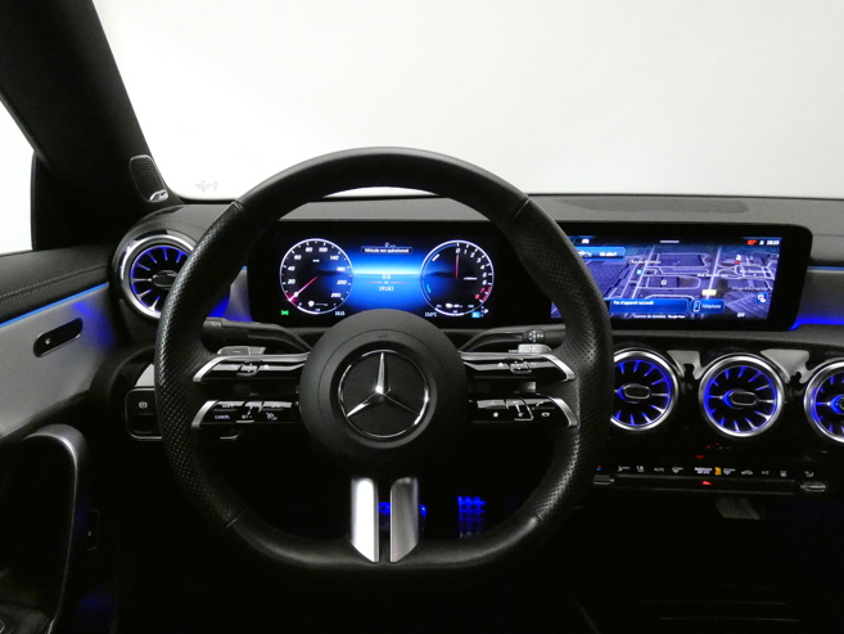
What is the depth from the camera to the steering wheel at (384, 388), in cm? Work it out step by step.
Opposite edges: (156, 362), (612, 362)
Actual span across the view ≈ 38.4 cm
Span in pixels = 612 - 156 = 456 px
Focal length ≈ 590 px
Depth = focal length * actual span / span in pixels = 590 * 38.4 / 456 = 49.7 cm
